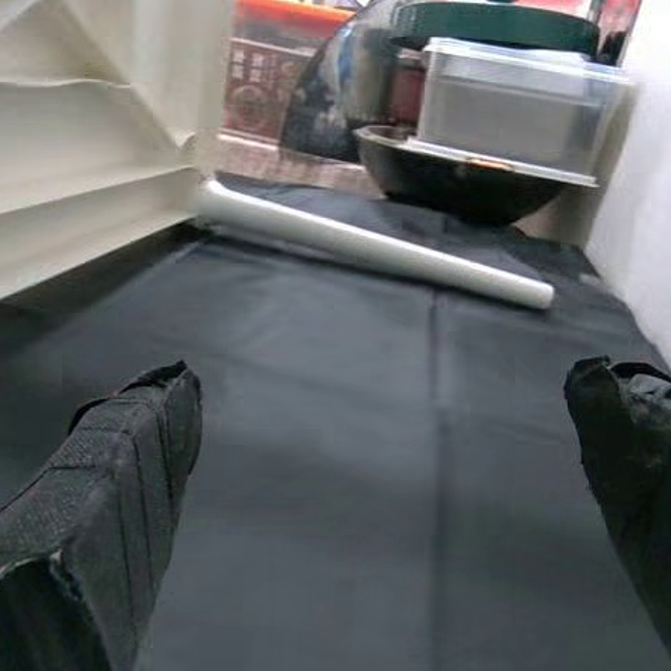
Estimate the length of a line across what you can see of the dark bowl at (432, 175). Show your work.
Real size ≈ 29.4 cm
Opposite edges: (360, 151), (535, 210)
Size in the image = √((535 − 360)² + (210 − 151)²) = 185 px
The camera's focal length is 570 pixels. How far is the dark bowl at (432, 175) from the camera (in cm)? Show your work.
Distance = focal length × real size / size in the image = 570 × 29.4 / 185 = 90.6 cm
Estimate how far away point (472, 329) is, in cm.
54.7
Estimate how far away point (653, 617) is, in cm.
7.9
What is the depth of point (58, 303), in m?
0.416
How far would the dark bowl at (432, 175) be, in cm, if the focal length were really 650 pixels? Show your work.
Distance = focal length × real size / size in the image = 650 × 29.4 / 185 = 103.3 cm
